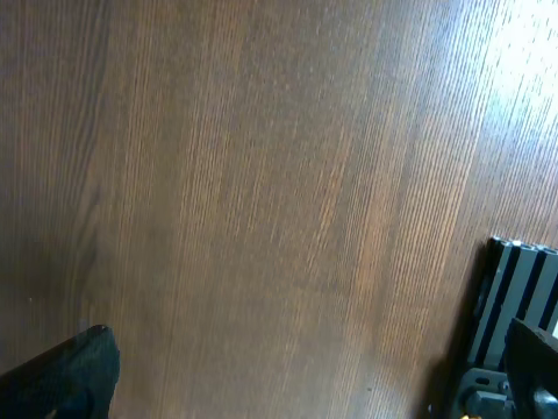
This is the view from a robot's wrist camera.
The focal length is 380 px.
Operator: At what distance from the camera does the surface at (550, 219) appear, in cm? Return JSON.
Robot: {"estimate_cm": 28.8}
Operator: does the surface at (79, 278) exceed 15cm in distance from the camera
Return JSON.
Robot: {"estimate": true}
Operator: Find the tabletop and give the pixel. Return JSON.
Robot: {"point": [276, 175]}
